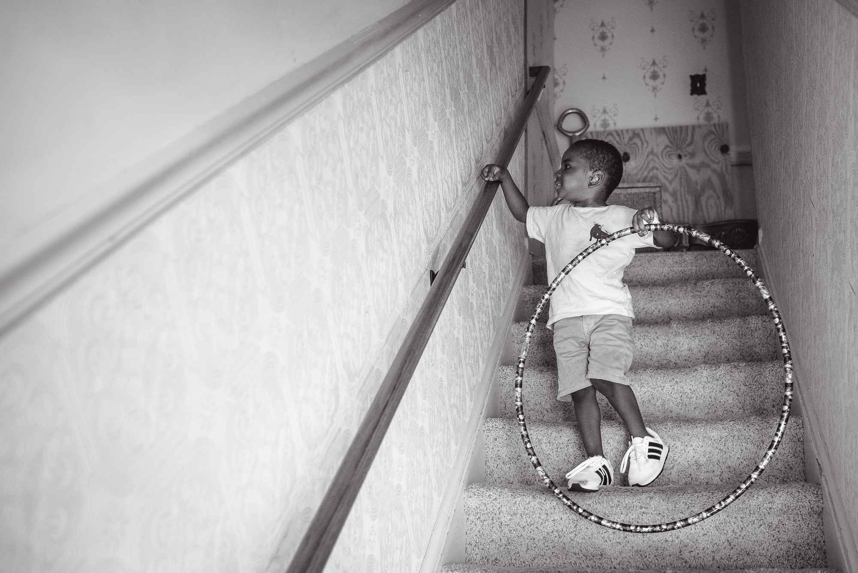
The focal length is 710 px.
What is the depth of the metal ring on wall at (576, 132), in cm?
446.9
